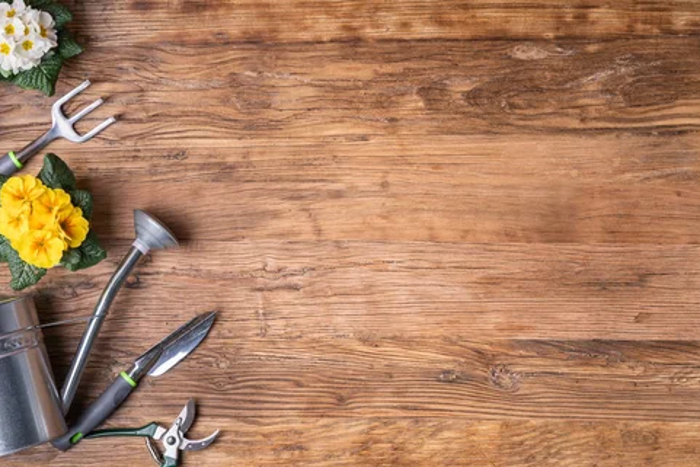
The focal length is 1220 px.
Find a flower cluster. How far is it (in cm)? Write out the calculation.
Position in the image: (40, 221)
Edges: (3, 186), (74, 248)
Size in pixels = sqrt((74 - 3)^2 + (248 - 186)^2) = 94 px
Actual size ≈ 11.8 cm
Depth = focal length * actual size / size in pixels = 1220 * 11.8 / 94 = 153.1 cm
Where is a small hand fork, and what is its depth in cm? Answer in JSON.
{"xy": [19, 157], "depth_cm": 162.5}
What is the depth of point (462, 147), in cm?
163.9
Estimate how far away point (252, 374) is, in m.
1.631
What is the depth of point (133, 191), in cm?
164.7
